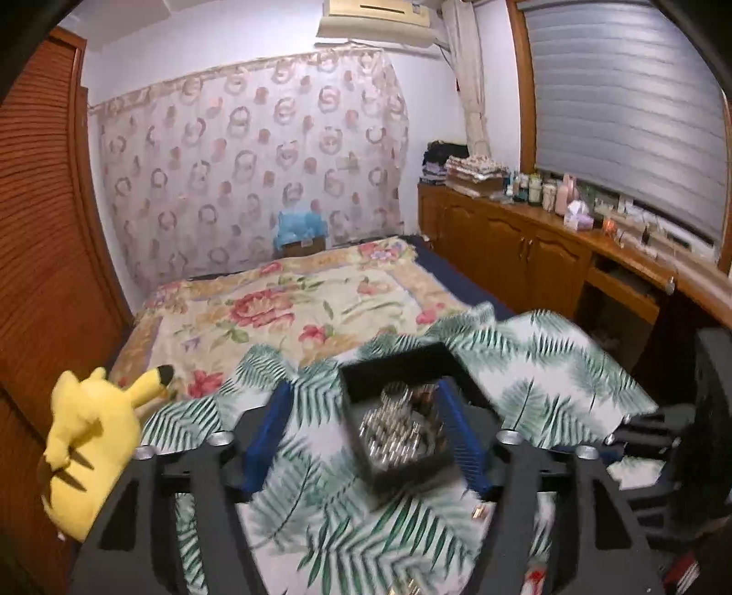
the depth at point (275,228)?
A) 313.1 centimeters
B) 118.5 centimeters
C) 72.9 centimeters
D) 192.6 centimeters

D

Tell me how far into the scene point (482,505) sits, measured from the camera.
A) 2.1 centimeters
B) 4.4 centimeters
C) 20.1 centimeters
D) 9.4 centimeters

C

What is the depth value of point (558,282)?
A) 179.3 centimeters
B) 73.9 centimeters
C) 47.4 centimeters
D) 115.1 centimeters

D

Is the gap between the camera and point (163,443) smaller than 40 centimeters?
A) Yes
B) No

A

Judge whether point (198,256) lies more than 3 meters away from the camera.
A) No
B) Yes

A

